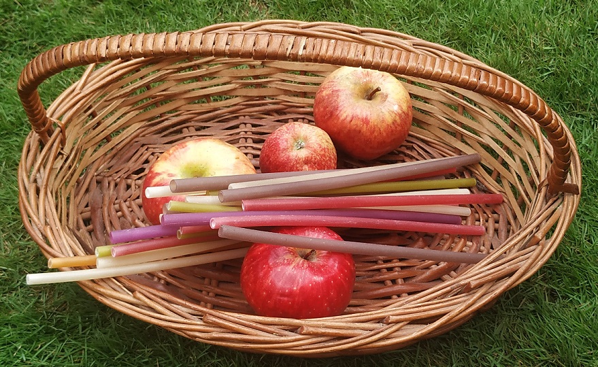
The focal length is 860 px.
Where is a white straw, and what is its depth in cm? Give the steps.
Pixel: (134, 268)
Endpoints: (28, 280), (246, 252)
Size in pixels = sqrt((246 - 28)**2 + (280 - 252)**2) = 220 px
Real size ~ 15.6 cm
Depth = focal length * real size / size in pixels = 860 * 15.6 / 220 = 61.0 cm
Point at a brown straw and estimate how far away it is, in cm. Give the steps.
Pixel: (346, 246)
Endpoints: (218, 231), (483, 258)
Size in pixels = sqrt((483 - 218)**2 + (258 - 231)**2) = 266 px
Real size ~ 18.6 cm
Depth = focal length * real size / size in pixels = 860 * 18.6 / 266 = 60.1 cm
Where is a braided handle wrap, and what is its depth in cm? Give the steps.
Pixel: (299, 55)
Endpoints: (34, 59), (560, 120)
Size in pixels = sqrt((560 - 34)**2 + (120 - 59)**2) = 530 px
Real size ~ 35.9 cm
Depth = focal length * real size / size in pixels = 860 * 35.9 / 530 = 58.3 cm
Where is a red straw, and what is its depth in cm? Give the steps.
Pixel: (346, 222)
Endpoints: (211, 218), (485, 229)
Size in pixels = sqrt((485 - 211)**2 + (229 - 218)**2) = 274 px
Real size ~ 19.9 cm
Depth = focal length * real size / size in pixels = 860 * 19.9 / 274 = 62.5 cm
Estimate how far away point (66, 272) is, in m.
0.596
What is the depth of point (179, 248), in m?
0.635
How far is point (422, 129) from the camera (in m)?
0.762
